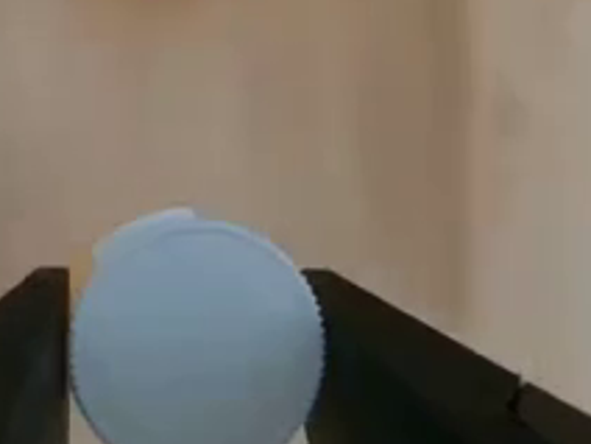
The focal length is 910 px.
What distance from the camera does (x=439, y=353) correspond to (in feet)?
0.284

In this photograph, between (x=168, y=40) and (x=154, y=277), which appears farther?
(x=168, y=40)

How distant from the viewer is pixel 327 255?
0.618 ft

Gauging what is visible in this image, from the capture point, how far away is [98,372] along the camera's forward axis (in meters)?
0.092

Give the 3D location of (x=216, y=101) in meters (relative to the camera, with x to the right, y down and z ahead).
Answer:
(-0.016, -0.024, 0.180)

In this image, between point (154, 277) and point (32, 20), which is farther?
point (32, 20)

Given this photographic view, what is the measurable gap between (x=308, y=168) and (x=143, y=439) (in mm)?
100

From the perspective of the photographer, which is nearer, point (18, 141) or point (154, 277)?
point (154, 277)

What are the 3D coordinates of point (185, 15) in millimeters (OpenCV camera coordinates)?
(-22, -41, 177)

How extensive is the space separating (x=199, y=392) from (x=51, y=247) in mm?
86

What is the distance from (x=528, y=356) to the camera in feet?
0.663

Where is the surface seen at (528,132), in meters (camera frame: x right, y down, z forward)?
(0.047, -0.019, 0.200)

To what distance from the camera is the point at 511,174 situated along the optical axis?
199 millimetres

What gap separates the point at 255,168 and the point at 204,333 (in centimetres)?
9.1

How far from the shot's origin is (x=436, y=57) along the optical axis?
0.193 meters

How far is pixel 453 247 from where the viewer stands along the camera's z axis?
0.644 ft

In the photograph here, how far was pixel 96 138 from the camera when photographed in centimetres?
17.3

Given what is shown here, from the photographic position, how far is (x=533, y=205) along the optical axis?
201 mm

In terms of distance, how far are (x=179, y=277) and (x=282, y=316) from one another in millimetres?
11

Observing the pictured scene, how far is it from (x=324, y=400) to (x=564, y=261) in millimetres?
118

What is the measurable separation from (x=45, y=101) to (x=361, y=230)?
0.225 feet
